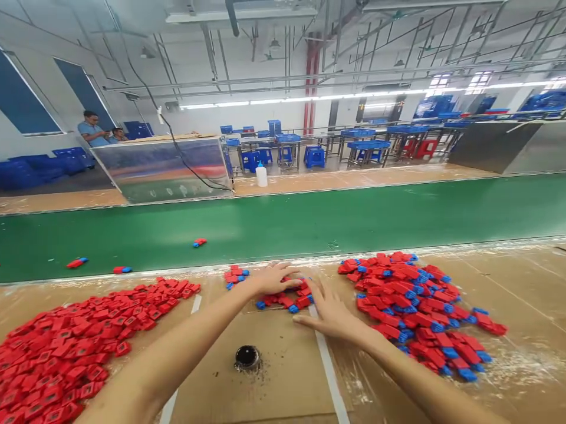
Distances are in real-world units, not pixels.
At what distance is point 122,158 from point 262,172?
0.733m

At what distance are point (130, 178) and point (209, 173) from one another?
0.438 metres

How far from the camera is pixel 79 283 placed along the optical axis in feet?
1.643

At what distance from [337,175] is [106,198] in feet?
5.320

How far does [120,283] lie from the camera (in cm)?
49.5

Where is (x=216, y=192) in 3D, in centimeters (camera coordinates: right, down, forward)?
(-38.5, -15.3, 105.7)

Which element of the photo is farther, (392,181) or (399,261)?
(392,181)

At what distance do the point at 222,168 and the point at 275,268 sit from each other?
74.8cm

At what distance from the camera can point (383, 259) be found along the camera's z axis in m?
0.559

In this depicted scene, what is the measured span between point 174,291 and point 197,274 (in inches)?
3.35

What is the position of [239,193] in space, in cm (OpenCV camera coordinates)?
(-27.5, -15.5, 115.3)

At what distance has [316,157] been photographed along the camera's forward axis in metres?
4.310

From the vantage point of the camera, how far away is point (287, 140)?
3461 mm

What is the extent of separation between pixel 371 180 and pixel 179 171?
1.144 meters

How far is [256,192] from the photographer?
1.161 metres

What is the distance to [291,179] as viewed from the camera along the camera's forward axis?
1307 mm

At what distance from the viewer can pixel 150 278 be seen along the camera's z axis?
0.505m

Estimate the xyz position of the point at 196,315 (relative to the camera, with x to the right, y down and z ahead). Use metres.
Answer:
(-0.137, 0.216, 0.277)

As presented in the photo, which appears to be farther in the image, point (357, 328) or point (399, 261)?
point (399, 261)

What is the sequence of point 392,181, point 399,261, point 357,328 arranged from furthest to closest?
1. point 392,181
2. point 399,261
3. point 357,328

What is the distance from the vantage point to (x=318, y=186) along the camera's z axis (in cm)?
118.9

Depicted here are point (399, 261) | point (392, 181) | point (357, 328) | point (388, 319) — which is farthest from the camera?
point (392, 181)

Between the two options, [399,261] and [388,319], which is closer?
[388,319]
